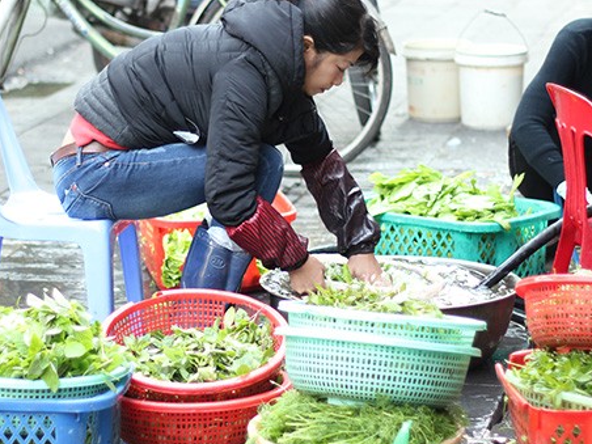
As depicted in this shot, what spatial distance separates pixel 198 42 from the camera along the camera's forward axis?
29.4 feet

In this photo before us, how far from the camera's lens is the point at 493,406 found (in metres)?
8.94

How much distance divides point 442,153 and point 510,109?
72cm

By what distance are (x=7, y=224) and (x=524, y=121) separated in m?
2.09

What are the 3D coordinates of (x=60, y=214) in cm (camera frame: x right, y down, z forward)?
(-79, -3, 984)

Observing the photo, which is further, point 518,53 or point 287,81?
point 518,53

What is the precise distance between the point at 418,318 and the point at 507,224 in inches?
121

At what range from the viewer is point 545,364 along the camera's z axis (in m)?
7.68

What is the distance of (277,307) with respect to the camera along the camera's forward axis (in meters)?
9.87

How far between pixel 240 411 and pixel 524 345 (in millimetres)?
2132

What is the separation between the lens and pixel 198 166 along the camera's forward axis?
937cm

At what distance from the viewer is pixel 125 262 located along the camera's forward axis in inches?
409

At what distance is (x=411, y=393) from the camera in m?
7.48

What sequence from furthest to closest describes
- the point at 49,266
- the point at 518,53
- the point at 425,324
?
the point at 518,53, the point at 49,266, the point at 425,324

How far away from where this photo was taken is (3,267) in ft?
39.7

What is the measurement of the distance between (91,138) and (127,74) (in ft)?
1.00

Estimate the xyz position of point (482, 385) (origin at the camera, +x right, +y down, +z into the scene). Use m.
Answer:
(0.59, 0.52, 9.26)

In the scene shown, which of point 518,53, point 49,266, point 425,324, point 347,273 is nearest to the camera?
point 425,324

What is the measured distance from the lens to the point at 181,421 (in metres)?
8.07

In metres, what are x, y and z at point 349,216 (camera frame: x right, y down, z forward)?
(0.17, -0.02, 9.50)

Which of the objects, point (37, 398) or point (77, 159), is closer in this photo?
point (37, 398)

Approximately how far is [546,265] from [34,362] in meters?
4.06

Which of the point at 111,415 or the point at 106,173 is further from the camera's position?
the point at 106,173
